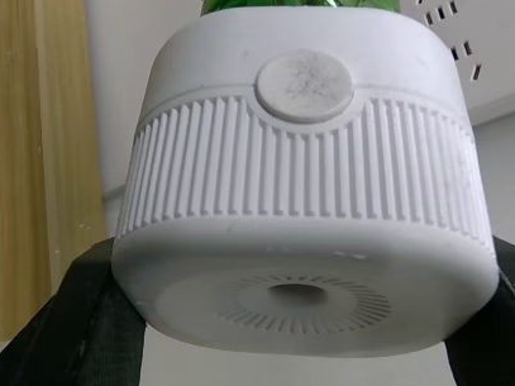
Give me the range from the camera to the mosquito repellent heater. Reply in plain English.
The camera sees the mosquito repellent heater at a depth of 60mm.

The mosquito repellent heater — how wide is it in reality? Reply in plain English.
The width across the mosquito repellent heater works out to 51mm.

